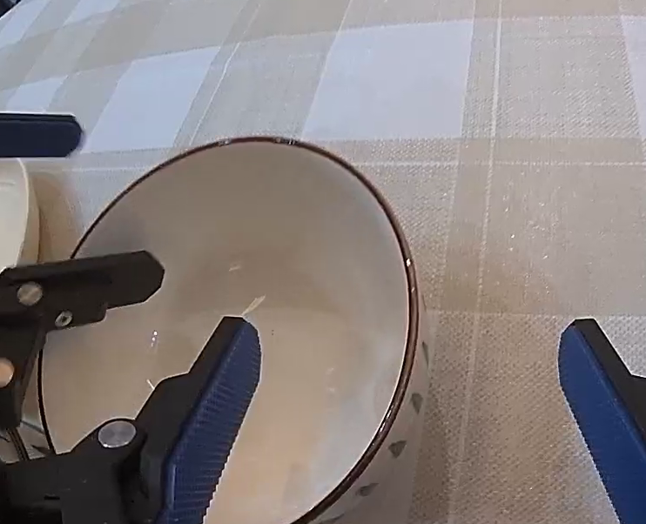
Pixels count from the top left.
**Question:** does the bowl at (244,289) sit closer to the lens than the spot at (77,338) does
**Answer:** No.

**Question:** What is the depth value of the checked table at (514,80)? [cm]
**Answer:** 20.8 cm or so.

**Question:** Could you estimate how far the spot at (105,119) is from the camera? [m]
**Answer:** 0.303 m, roughly.

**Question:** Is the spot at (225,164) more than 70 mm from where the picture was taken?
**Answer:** Yes.

